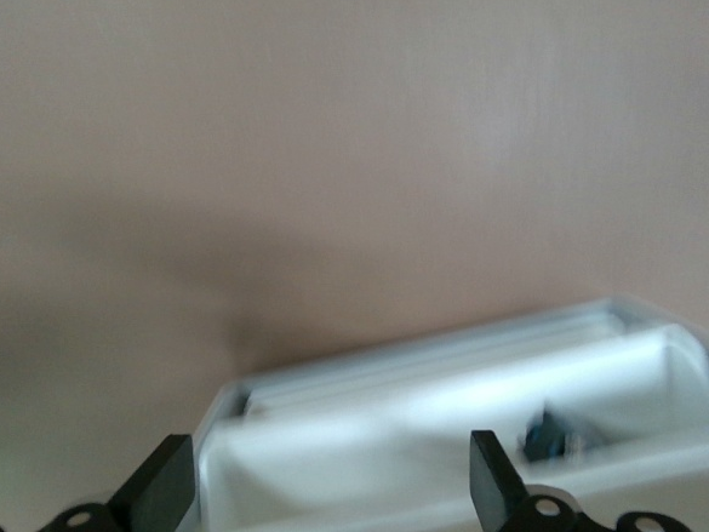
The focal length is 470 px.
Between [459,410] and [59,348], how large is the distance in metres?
0.282

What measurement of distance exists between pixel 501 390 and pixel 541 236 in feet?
0.403

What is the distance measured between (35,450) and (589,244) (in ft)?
1.418

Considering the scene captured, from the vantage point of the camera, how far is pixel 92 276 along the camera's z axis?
1.067ft

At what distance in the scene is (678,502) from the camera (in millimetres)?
178

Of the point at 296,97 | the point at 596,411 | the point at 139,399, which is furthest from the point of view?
the point at 139,399

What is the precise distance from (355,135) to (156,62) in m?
0.132

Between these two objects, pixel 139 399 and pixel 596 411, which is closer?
pixel 596 411

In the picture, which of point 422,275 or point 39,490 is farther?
point 39,490

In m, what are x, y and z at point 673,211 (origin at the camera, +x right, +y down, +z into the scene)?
(0.217, -0.037, 0.313)

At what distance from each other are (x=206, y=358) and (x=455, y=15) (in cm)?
28.2

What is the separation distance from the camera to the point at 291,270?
1.061 feet

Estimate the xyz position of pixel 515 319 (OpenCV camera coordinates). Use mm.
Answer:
(114, 38, 330)

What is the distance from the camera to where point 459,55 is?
29.2cm

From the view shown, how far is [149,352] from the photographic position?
337mm

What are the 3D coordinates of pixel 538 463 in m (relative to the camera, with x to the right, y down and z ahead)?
(0.093, 0.100, 0.234)

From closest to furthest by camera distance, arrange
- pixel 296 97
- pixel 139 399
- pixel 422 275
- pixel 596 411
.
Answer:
pixel 596 411, pixel 296 97, pixel 422 275, pixel 139 399

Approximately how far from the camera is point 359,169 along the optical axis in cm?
30.8

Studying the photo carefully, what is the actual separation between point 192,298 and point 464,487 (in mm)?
213

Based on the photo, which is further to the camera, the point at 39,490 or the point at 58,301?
the point at 39,490

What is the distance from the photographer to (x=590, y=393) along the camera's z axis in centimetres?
24.5

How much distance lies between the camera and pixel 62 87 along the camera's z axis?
29.8cm

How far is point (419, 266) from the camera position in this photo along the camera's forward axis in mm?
323
